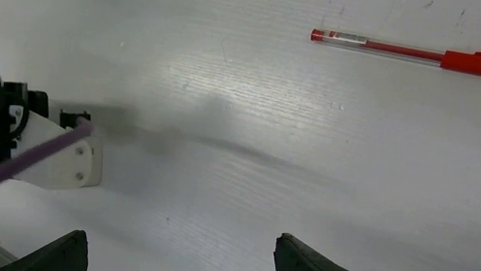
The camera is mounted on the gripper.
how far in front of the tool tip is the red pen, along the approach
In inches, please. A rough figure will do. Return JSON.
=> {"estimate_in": 5}
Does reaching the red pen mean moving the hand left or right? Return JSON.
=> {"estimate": "right"}
